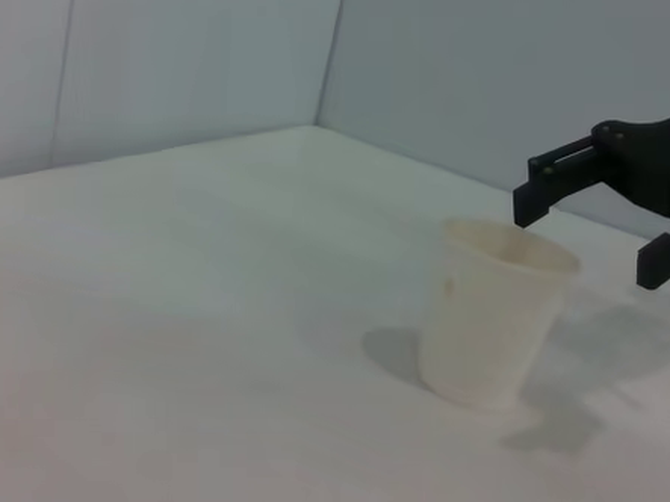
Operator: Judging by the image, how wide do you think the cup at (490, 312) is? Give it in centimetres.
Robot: 5.7
